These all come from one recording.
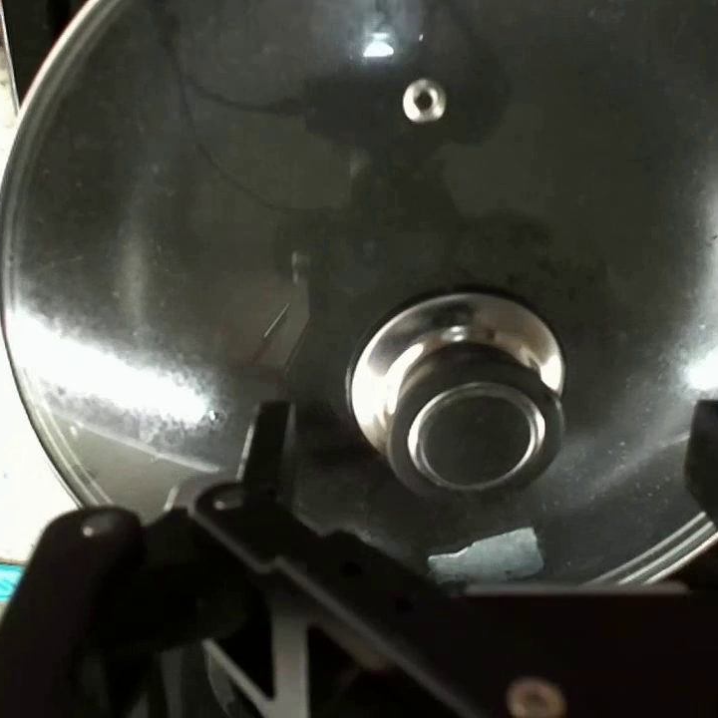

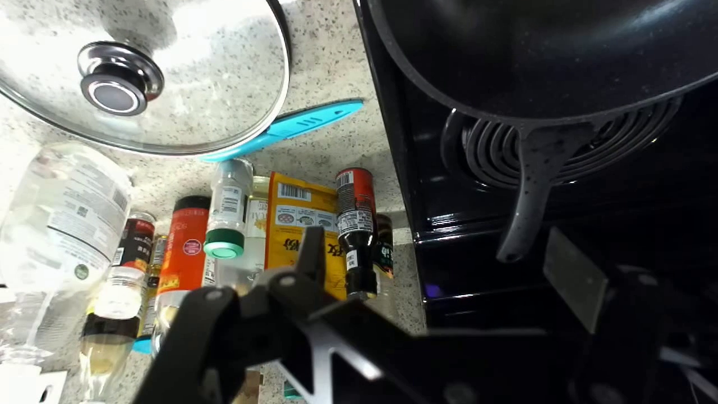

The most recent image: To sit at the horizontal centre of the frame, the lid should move right.
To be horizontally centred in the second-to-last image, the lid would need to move left.
